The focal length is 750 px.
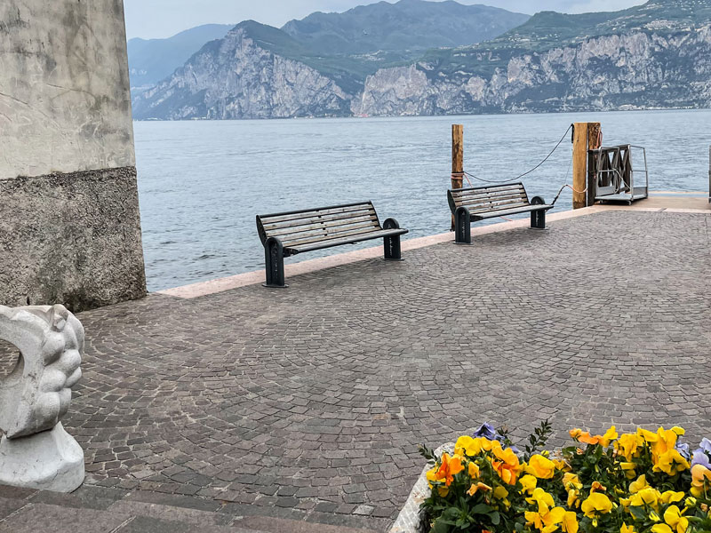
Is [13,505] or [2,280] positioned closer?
[13,505]

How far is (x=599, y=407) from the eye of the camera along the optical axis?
177 inches

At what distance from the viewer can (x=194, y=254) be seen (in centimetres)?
2167

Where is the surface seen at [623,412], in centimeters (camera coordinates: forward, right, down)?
(439, 158, 86)

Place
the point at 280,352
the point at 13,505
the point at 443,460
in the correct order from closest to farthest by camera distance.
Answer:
the point at 443,460
the point at 13,505
the point at 280,352

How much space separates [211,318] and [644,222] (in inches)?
346

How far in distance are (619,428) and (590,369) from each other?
41.6 inches

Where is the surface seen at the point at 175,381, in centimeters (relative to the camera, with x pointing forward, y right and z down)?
(512, -123, 79)

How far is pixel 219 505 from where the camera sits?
3441 millimetres

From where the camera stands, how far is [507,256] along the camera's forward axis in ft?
32.1

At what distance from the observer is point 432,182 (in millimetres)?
41062

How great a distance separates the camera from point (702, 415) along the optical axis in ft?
14.2

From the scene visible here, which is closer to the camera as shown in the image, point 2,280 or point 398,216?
point 2,280

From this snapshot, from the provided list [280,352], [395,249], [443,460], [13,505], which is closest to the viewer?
[443,460]

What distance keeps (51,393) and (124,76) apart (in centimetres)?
486

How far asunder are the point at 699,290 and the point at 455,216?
409 cm

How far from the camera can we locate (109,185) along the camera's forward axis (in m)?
7.33

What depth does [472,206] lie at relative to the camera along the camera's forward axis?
37.0 feet

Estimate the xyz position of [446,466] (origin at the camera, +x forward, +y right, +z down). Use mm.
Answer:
(2256, 275, 605)

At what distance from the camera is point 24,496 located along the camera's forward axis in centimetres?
308

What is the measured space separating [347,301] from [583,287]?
2.53 metres

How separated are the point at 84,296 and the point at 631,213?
1062cm

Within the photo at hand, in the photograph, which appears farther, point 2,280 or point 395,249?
point 395,249
